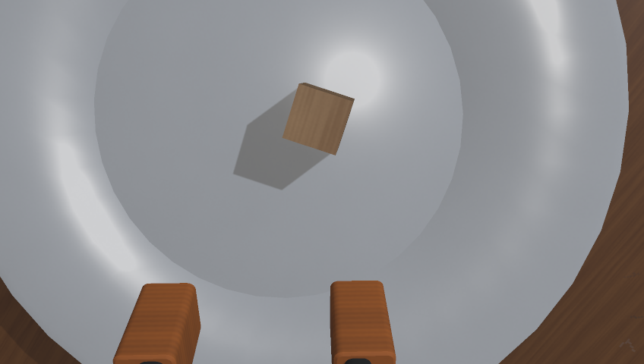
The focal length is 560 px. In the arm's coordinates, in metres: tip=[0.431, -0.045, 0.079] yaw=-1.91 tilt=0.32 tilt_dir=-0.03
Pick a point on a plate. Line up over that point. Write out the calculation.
Plate: pixel (271, 221)
Going straight down, the gripper lands at: (308, 207)
Gap right in the picture ≈ -0.013 m
Gap up in the picture ≈ -0.006 m
Picture right, in the arm's axes = (cos(yaw), sin(yaw)) = (cos(-1.91), sin(-1.91)) = (-0.333, -0.943)
Picture up, in the arm's axes = (-sin(yaw), cos(yaw)) = (0.943, -0.333)
Move = gap right × picture right + gap up × picture up = -0.013 × (-0.333, -0.943) + (-0.006) × (0.943, -0.333) = (-0.001, 0.014) m
Target = tip + move = (0.431, -0.045) + (-0.001, 0.014) = (0.430, -0.031) m
Length of the move = √((-0.001)² + 0.014²) = 0.014 m
Lined up before the move (within 0.02 m)? 0.014 < 0.02, so yes
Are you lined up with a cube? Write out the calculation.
Cube: pixel (318, 117)
Going straight down, the gripper lands at: (308, 207)
Gap right in the picture ≈ 0.004 m
Gap up in the picture ≈ 0.032 m
Picture right, in the arm's axes = (cos(yaw), sin(yaw)) = (cos(-1.91), sin(-1.91)) = (-0.333, -0.943)
Picture up, in the arm's axes = (-sin(yaw), cos(yaw)) = (0.943, -0.333)
Move = gap right × picture right + gap up × picture up = 0.004 × (-0.333, -0.943) + 0.032 × (0.943, -0.333) = (0.029, -0.014) m
Target = tip + move = (0.431, -0.045) + (0.029, -0.014) = (0.460, -0.059) m
Length of the move = √(0.029² + (-0.014)²) = 0.032 m
Lined up (within 0.02 m)? 0.032 ≥ 0.02, so no
